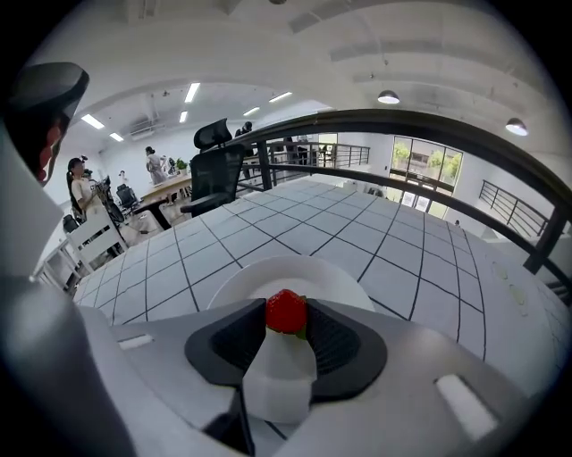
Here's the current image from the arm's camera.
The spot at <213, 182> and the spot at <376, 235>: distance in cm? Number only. 101.7
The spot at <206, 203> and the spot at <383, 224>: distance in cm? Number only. 56.0
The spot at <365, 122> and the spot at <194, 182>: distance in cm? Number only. 113.2
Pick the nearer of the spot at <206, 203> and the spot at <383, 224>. spot at <383, 224>
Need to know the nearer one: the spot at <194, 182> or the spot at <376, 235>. spot at <376, 235>
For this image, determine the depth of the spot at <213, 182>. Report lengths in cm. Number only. 86.8
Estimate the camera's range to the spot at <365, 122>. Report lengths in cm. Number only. 33.1
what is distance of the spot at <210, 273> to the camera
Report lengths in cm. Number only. 16.0
